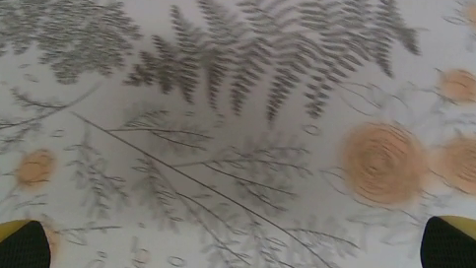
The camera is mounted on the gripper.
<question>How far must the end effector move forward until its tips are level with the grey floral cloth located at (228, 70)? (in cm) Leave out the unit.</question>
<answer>12.4</answer>
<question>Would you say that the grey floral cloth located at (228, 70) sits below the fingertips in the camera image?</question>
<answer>no</answer>
